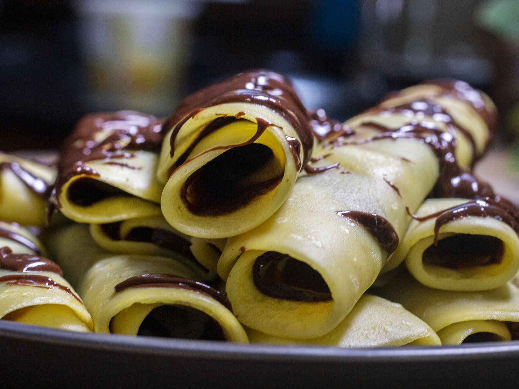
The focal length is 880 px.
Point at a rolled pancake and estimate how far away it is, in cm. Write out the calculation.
Position in the image: (340, 220)
Edge pixels: (245, 323), (443, 110)
Apparent size = √((443 - 245)² + (323 - 110)²) = 291 px
Physical size ≈ 9.0 cm
Depth = focal length × physical size / apparent size = 880 × 9.0 / 291 = 27.2 cm
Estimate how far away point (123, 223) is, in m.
0.30
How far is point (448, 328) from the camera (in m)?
0.28
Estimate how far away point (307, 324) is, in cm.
25.8
